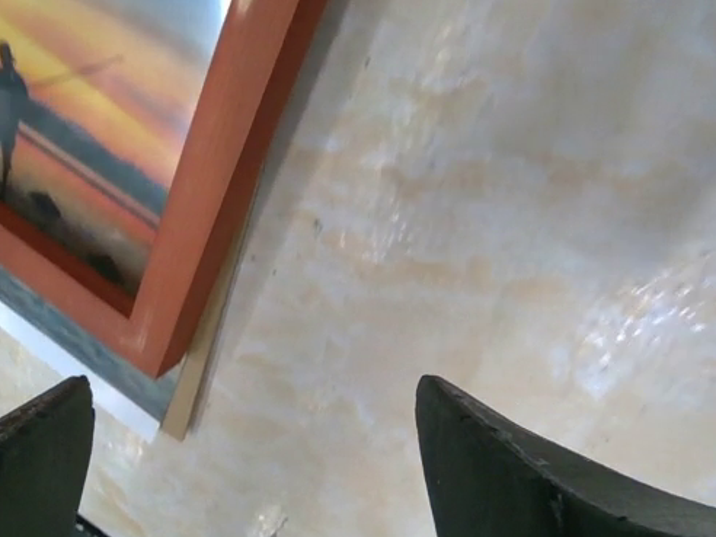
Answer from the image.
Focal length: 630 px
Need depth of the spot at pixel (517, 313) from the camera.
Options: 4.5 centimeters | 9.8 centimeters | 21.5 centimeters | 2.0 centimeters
21.5 centimeters
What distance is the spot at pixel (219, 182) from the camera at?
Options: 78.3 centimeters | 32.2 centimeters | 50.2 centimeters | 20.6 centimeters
20.6 centimeters
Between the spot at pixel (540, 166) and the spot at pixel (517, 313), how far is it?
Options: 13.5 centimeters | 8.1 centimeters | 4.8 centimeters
4.8 centimeters
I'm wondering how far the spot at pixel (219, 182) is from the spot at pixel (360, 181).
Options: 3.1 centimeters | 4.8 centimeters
4.8 centimeters
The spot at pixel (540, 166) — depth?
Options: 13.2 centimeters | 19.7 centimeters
19.7 centimeters
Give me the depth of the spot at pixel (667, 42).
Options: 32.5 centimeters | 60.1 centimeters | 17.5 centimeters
17.5 centimeters
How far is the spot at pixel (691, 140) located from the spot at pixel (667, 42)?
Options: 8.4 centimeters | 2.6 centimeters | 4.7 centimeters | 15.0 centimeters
2.6 centimeters
